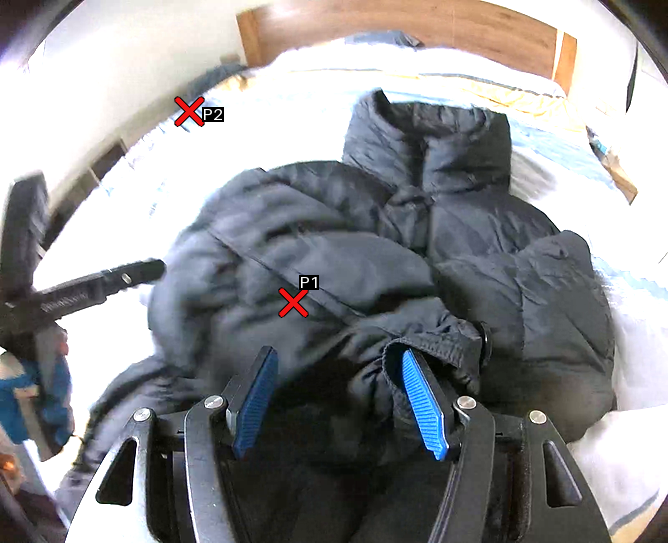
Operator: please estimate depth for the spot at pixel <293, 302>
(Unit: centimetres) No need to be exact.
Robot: 17cm
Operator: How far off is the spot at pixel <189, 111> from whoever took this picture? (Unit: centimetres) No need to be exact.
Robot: 74cm
